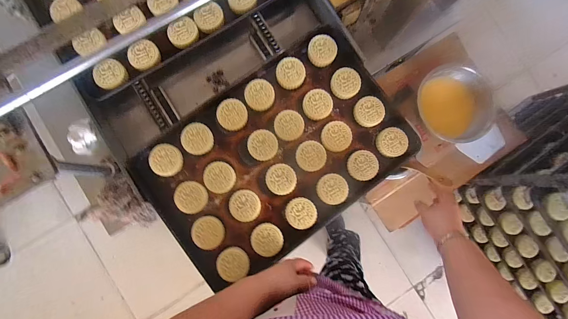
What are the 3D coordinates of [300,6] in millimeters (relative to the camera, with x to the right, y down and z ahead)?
(45, -419, 710)

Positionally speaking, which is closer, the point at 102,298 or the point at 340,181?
the point at 340,181

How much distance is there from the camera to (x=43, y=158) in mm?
421

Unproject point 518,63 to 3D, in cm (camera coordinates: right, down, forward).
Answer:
(137.4, -56.2, 152.7)

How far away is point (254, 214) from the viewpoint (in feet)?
1.980

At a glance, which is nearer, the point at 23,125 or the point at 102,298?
the point at 23,125

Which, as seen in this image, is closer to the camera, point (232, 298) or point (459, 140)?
point (232, 298)

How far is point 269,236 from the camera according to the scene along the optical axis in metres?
0.596

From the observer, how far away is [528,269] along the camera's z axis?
3.017 ft

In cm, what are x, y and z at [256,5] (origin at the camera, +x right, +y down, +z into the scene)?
(-7.1, -39.7, 67.0)

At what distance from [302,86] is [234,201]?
1.078 ft

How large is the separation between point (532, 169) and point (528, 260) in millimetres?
344

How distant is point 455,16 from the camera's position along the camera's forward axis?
72.2cm

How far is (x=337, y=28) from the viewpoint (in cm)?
63.7

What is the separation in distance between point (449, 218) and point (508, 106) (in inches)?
55.55

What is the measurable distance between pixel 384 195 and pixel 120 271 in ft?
4.112

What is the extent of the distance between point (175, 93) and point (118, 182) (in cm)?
25.3

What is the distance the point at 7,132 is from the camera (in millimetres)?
416

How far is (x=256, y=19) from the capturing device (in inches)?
26.76

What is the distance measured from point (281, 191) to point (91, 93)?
0.506 metres

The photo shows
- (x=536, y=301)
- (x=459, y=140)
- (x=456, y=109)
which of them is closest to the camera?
(x=459, y=140)

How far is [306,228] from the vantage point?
60.3 cm

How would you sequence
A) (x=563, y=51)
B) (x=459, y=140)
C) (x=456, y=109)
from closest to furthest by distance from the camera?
(x=459, y=140), (x=456, y=109), (x=563, y=51)
